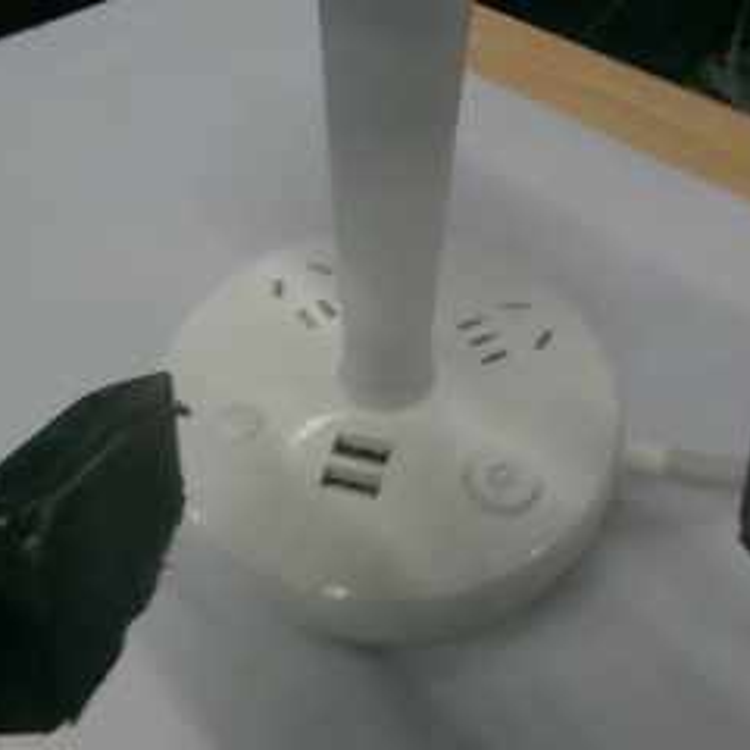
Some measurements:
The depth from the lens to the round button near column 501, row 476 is 15.1 centimeters.
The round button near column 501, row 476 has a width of 1.5 centimeters.
